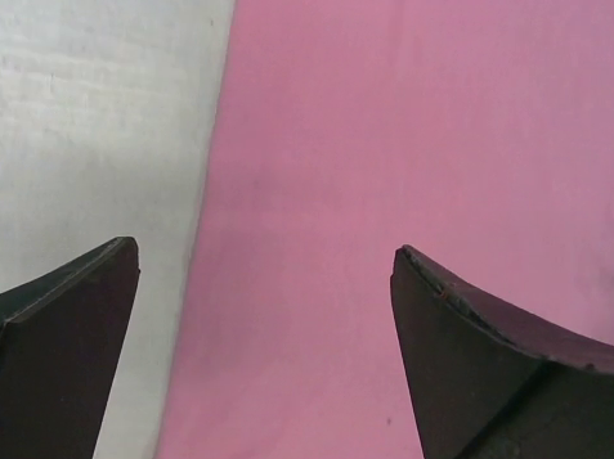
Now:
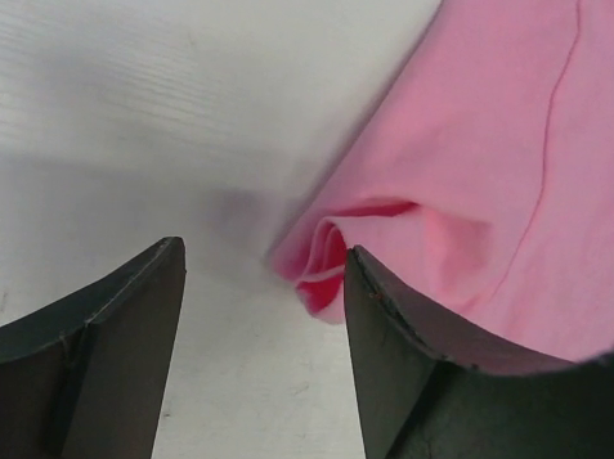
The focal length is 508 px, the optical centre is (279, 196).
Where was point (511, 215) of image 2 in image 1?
out of view
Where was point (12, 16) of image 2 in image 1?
out of view
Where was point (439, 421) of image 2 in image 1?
on the gripper
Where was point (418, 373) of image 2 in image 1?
on the gripper
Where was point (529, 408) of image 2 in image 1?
on the gripper
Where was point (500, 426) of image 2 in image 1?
on the gripper
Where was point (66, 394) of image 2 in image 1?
on the gripper
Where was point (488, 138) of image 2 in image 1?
out of view
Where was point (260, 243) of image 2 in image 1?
out of view
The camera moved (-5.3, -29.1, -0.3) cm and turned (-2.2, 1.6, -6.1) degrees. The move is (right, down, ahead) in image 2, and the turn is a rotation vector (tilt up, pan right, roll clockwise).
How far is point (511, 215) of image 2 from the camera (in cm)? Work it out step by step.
In image 1: out of view, so can't triangulate
Estimated depth ≈ 25.3 cm
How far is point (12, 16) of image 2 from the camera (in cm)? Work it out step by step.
In image 1: out of view, so can't triangulate
Estimated depth ≈ 15.7 cm
